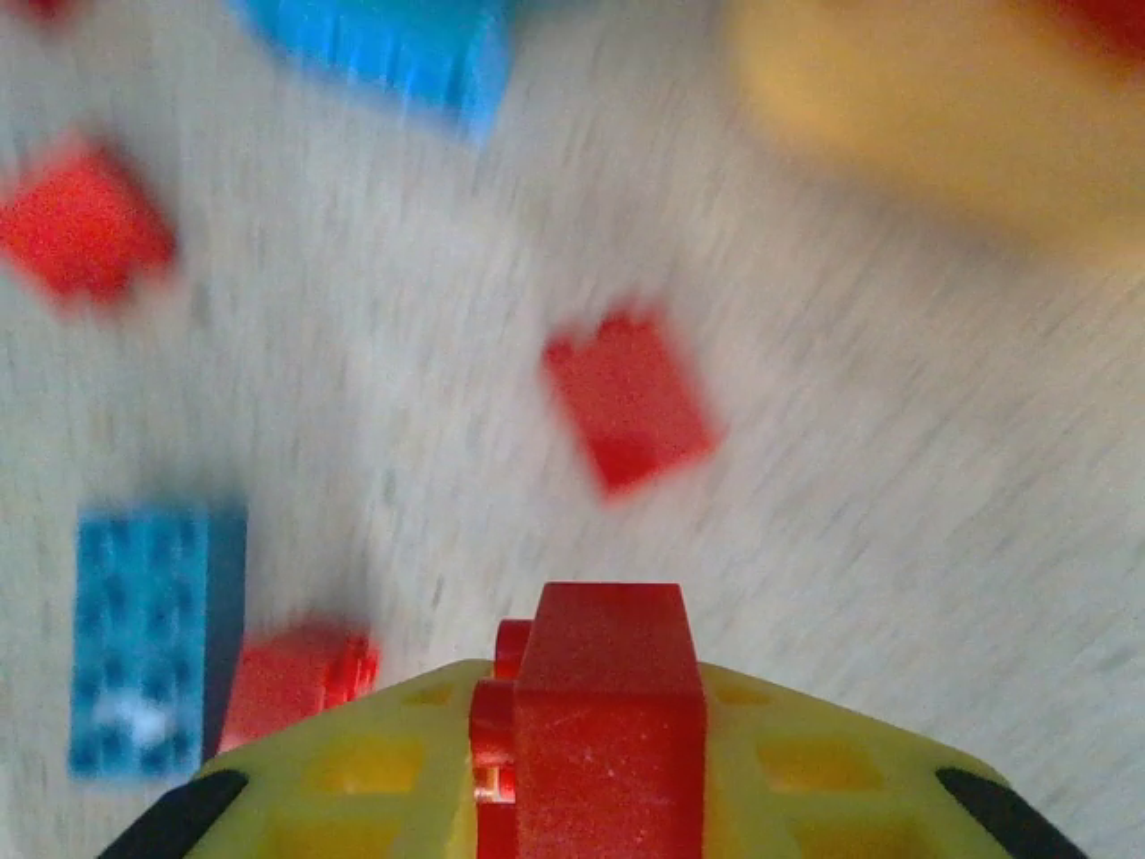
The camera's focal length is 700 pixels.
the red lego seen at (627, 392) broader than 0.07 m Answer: Nope.
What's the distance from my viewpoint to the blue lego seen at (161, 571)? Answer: Around 0.162 m.
